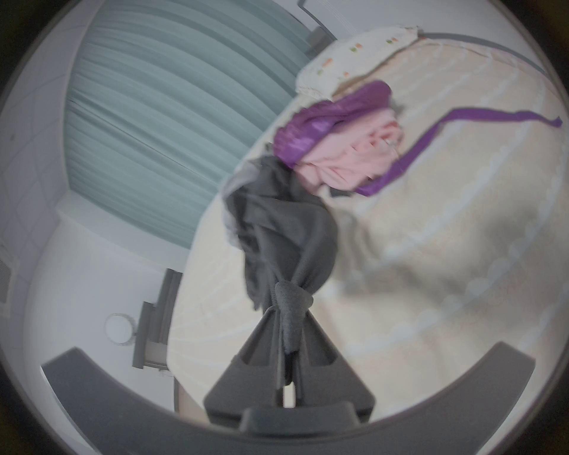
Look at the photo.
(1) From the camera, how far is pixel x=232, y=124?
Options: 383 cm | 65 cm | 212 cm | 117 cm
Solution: 117 cm
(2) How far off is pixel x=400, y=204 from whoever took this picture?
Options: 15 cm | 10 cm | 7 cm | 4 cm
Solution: 15 cm
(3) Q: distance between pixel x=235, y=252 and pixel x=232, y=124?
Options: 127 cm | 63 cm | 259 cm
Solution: 127 cm
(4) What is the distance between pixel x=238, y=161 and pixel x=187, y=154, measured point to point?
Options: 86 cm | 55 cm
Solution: 55 cm
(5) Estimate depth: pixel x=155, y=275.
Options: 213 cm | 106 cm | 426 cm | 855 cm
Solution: 213 cm
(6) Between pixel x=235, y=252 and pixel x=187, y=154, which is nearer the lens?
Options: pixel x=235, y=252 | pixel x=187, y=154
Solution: pixel x=235, y=252
